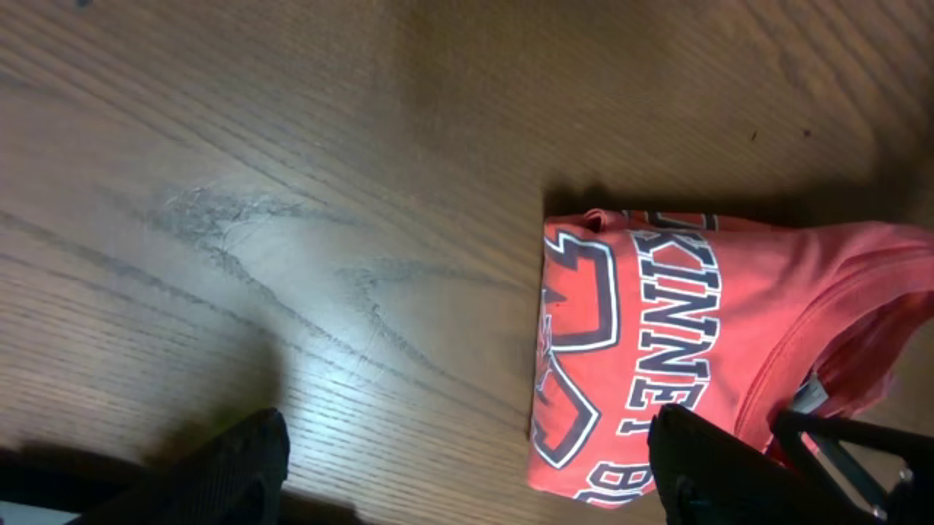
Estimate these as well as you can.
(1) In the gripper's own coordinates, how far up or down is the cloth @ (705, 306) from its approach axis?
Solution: Move the gripper 5.6 centimeters down.
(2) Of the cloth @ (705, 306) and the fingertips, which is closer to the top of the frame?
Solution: The cloth @ (705, 306) is nearer the top of the frame than the fingertips.
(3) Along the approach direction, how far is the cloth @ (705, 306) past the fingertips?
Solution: 14.0 centimeters more.
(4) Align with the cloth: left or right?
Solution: It's right for the cloth.
